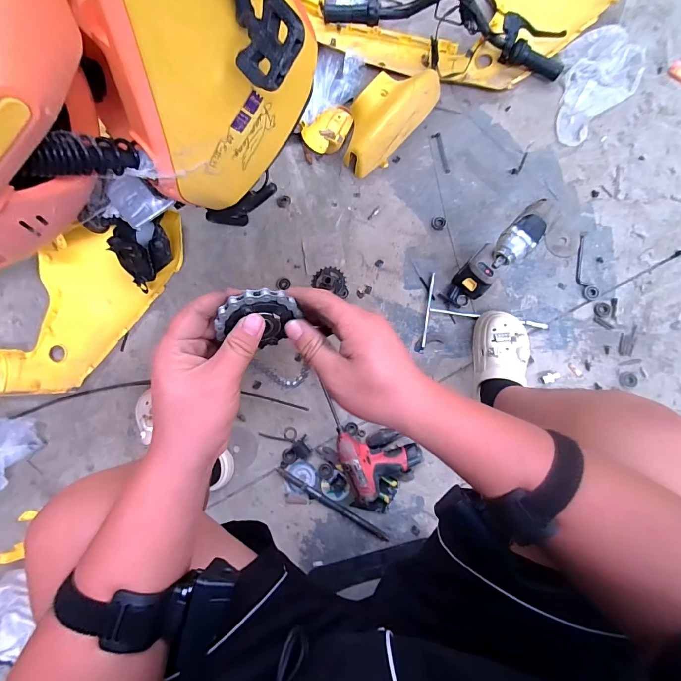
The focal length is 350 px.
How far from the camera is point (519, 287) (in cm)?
88.5

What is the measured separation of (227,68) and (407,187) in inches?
22.76

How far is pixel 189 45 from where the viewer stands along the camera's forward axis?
407mm

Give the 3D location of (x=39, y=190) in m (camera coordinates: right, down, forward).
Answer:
(-0.380, -0.189, 0.445)

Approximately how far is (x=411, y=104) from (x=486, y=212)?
0.321 meters

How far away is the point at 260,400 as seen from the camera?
34.34 inches

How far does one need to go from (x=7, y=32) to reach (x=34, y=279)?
0.805 meters

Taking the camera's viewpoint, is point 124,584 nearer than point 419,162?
Yes

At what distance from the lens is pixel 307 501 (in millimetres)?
827

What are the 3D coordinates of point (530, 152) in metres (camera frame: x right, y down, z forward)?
(0.501, -0.495, 0.930)

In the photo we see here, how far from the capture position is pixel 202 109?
1.571 feet

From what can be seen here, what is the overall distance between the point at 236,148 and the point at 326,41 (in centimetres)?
63.0

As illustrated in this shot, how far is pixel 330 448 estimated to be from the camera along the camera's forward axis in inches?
32.73

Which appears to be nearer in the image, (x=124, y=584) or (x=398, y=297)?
(x=124, y=584)

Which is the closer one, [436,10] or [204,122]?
[204,122]

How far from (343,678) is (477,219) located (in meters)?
0.932

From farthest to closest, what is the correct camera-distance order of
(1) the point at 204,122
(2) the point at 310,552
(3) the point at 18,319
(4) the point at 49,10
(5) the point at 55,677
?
(3) the point at 18,319, (2) the point at 310,552, (1) the point at 204,122, (4) the point at 49,10, (5) the point at 55,677

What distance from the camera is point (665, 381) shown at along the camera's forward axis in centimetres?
88.2

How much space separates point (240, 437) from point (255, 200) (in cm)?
54.0

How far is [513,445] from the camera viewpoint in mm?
245

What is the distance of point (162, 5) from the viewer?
1.193ft

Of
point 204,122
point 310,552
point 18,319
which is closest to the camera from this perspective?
point 204,122

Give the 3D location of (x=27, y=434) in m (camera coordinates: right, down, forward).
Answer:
(-0.757, 0.228, 0.852)
